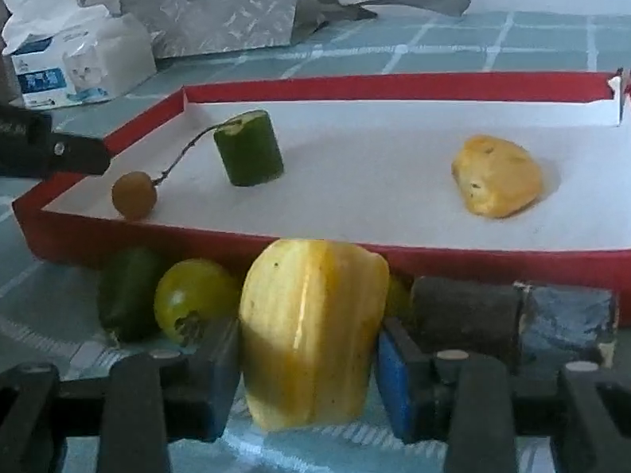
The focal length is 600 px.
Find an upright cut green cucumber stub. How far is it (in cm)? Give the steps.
Position in the image: (250, 149)
Edge pixels: (238, 118), (260, 183)
Size in pixels = sqrt((260 - 238)**2 + (183 - 118)**2) = 69 px
Physical size ~ 4.0 cm
Depth = focal length * physical size / size in pixels = 600 * 4.0 / 69 = 34.8 cm
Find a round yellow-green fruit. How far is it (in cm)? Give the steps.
Position in the image: (194, 296)
Edge pixels: (155, 320), (232, 275)
Size in pixels = sqrt((232 - 155)**2 + (320 - 275)**2) = 89 px
Physical size ~ 3.4 cm
Depth = focal length * physical size / size in pixels = 600 * 3.4 / 89 = 22.9 cm
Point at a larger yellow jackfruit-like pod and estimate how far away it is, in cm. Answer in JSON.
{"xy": [313, 331], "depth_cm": 12.1}
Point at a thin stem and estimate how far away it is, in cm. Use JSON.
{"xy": [184, 150], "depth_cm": 41.2}
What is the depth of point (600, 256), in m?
0.182
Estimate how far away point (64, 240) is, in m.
0.287
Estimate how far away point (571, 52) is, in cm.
48.0
